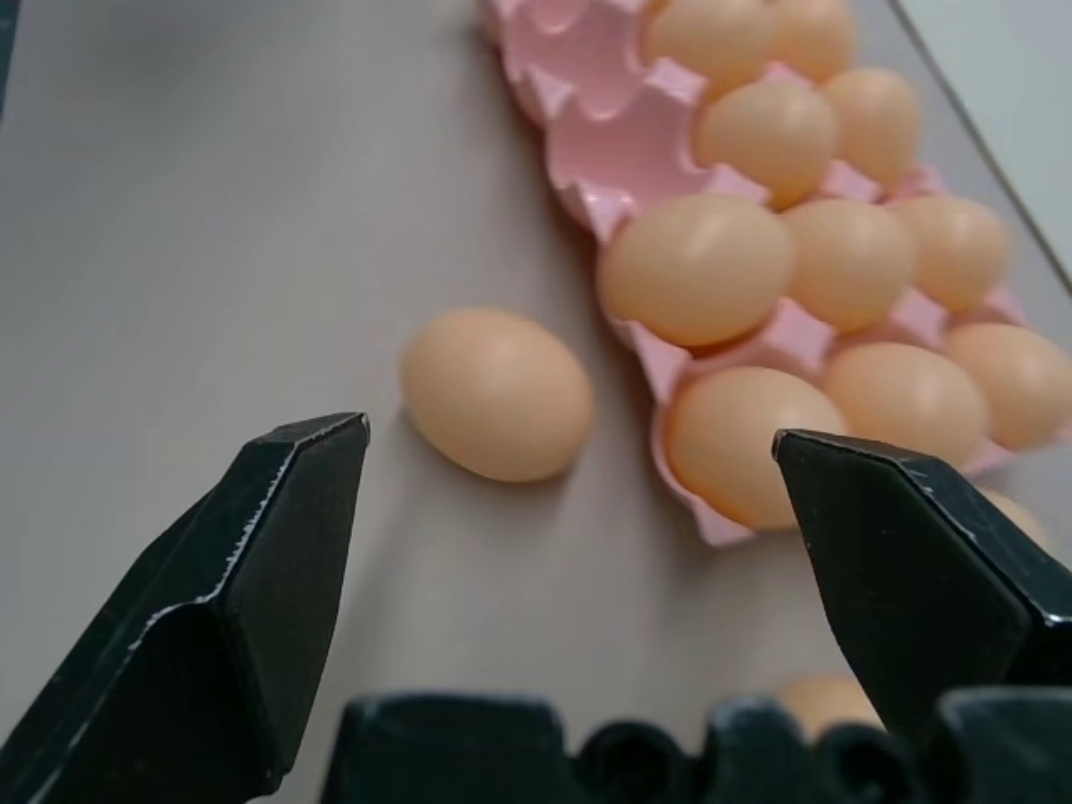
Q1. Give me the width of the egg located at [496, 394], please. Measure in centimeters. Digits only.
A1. 4.9

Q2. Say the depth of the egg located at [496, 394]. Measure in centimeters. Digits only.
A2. 15.1

